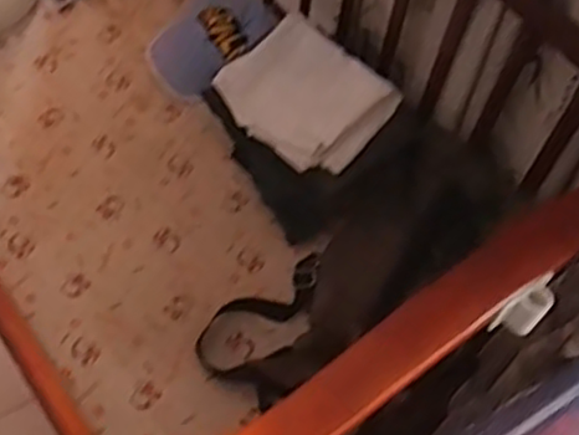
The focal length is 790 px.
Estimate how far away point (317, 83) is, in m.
1.164
